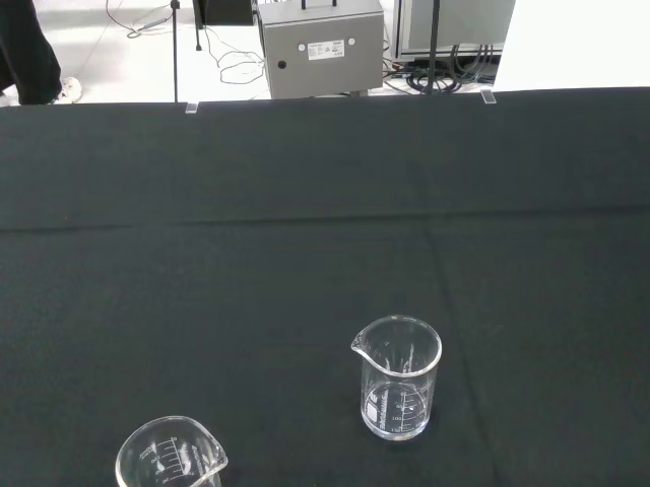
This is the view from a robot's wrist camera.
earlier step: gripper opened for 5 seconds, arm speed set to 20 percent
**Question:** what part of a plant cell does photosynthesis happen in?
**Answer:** the chloroplasts

**Question:** What distance is point column 146, row 316 from the camera at, in millimeters? A rough figure will do.
**Answer:** 679mm, roughly.

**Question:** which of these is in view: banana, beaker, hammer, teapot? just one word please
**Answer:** beaker

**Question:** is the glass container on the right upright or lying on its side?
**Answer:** it's upright

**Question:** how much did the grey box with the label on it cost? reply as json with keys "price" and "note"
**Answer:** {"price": null, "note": "can't tell the price from the photo"}

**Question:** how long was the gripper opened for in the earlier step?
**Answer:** the gripper was opened for 5 seconds.

